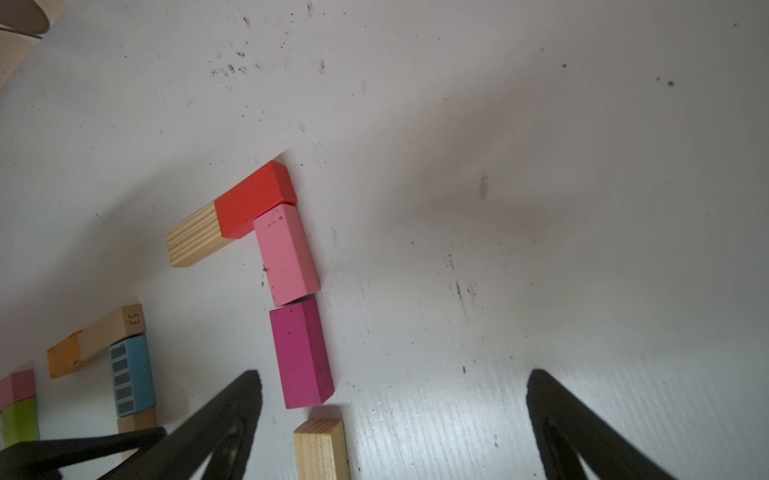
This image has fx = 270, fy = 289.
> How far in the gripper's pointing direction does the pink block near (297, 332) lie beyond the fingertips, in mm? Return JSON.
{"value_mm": 70}
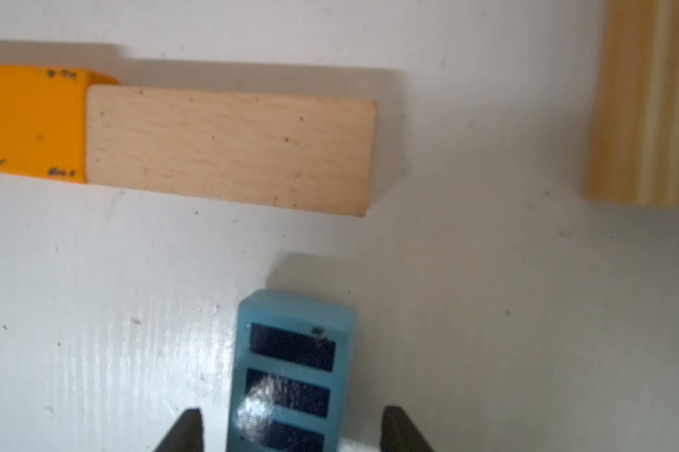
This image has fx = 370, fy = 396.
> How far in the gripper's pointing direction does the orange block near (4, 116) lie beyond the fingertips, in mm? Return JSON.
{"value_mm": 43}
